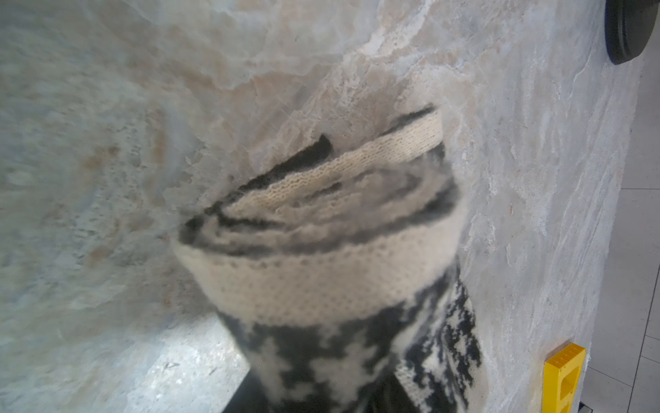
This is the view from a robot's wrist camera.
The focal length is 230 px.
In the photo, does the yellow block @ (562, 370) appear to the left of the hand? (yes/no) no
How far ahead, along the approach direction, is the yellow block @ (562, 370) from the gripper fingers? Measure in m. 0.122 m along the approach axis.
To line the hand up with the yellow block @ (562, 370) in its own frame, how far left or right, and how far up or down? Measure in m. It's 0.321 m right and 0.224 m down in the gripper's frame.
